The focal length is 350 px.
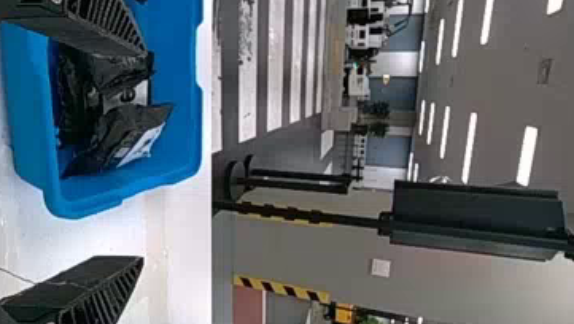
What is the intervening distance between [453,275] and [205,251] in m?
2.228

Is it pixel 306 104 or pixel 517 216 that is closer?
pixel 517 216

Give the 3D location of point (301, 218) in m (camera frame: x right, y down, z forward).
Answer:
(0.070, 0.292, 1.788)

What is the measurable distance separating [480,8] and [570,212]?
4.223 m

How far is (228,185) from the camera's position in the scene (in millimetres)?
2602

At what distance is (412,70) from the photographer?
1000.5cm

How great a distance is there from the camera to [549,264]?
86.94 inches

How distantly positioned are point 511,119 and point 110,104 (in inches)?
199.05

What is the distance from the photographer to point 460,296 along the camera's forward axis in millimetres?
2398

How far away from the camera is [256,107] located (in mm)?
3089

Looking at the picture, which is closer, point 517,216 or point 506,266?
point 517,216

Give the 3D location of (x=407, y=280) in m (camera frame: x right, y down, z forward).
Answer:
(0.852, 0.842, 2.478)

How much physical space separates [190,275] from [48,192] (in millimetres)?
408

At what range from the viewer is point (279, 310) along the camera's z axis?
4392 millimetres

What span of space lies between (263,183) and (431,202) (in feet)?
4.294

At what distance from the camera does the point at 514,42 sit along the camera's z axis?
176.58 inches

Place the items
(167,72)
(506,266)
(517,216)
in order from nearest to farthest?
(167,72), (517,216), (506,266)

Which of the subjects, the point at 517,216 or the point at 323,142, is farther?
the point at 323,142

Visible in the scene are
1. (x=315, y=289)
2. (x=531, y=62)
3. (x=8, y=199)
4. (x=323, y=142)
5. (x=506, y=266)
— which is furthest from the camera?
(x=323, y=142)

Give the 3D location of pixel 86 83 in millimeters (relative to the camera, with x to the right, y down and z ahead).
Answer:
(-192, -75, 317)

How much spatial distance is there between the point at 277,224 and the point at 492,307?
155.8 cm

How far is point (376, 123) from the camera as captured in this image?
1059.1cm

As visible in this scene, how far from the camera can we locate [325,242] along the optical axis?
101.83 inches
